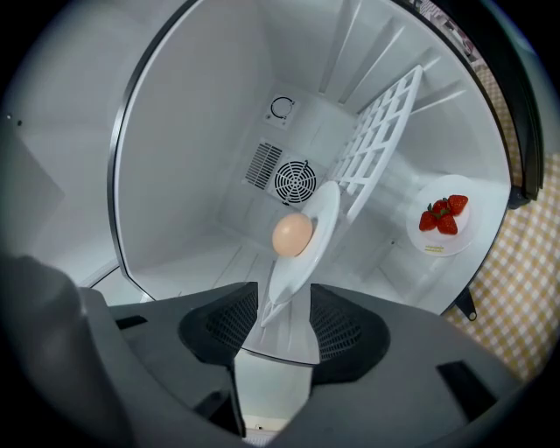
I want to know how far the spot at <271, 168> is from the egg located at <291, 234>.
A) 16.9 centimeters
B) 10.2 centimeters
C) 27.9 centimeters
D) 6.2 centimeters
Answer: A) 16.9 centimeters
From where this photo was taken, how far away is the spot at <285, 340>?
A) 9.4 centimeters
B) 15.0 centimeters
C) 5.9 centimeters
D) 23.9 centimeters
Answer: B) 15.0 centimeters
Where along the depth axis is the egg located at <291, 234>, counting from the camera?
A) 7.7 centimeters
B) 22.9 centimeters
C) 13.2 centimeters
Answer: C) 13.2 centimeters
Measure how far the spot at <341, 139> and the spot at <176, 178> are from each other.
A) 11.8 centimeters
B) 18.1 centimeters
C) 42.5 centimeters
D) 27.7 centimeters
Answer: D) 27.7 centimeters
Depth to the spot at <271, 168>, please.
A) 96.3 centimeters
B) 12.6 centimeters
C) 48.9 centimeters
D) 24.8 centimeters
Answer: D) 24.8 centimeters
What's the range from the camera to the spot at <341, 139>?
A) 61.7 centimeters
B) 104.6 centimeters
C) 21.5 centimeters
D) 36.5 centimeters
Answer: C) 21.5 centimeters
Now find how far the spot at <285, 340> is from the spot at <250, 101>.
A) 173.4 centimeters
B) 375.0 centimeters
C) 37.0 centimeters
D) 80.1 centimeters
Answer: C) 37.0 centimeters
